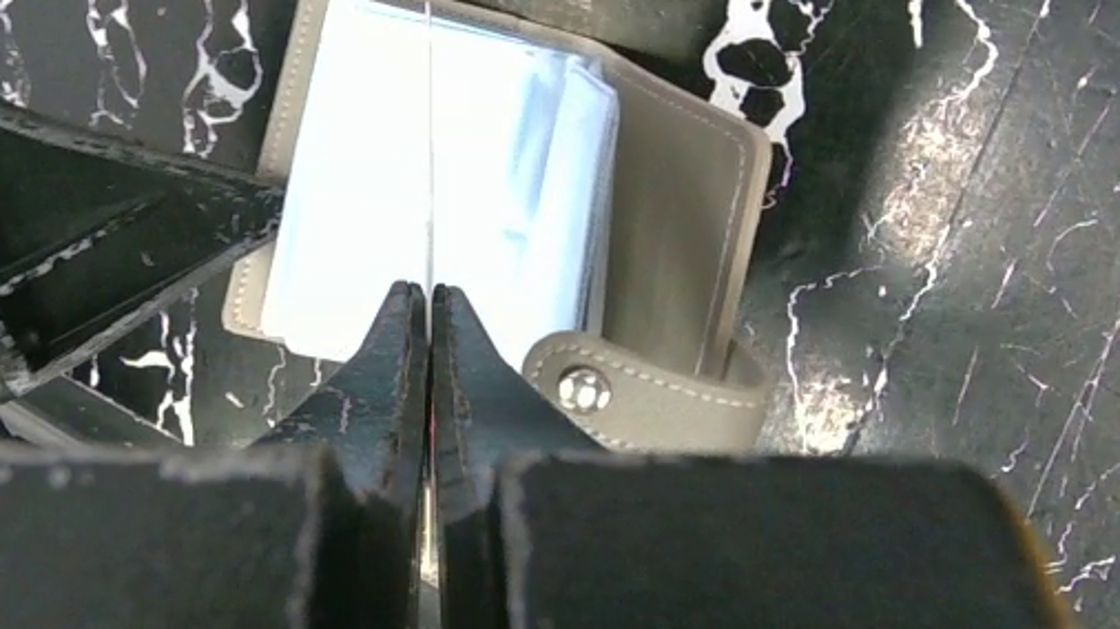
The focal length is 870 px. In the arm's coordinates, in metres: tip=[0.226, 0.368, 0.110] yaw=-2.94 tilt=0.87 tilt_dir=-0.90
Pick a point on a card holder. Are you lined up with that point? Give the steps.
Card holder: at (662, 187)
Spot straight below the gripper: (569, 246)
Error right in the image ≈ 0.020 m
Error up in the image ≈ 0.014 m
Image right, in the arm's axes = (cos(yaw), sin(yaw)) = (cos(-2.94), sin(-2.94)) = (-0.980, -0.200)
Image up, in the arm's axes = (-sin(yaw), cos(yaw)) = (0.200, -0.980)
Move = error right × image right + error up × image up = 0.020 × (-0.980, -0.200) + 0.014 × (0.200, -0.980) = (-0.017, -0.018) m
Target = tip + move = (0.226, 0.368) + (-0.017, -0.018) = (0.209, 0.350) m
Distance to move = √((-0.017)² + (-0.018)²) = 0.025 m
Lined up (within 0.02 m)? 0.025 ≥ 0.02, so no
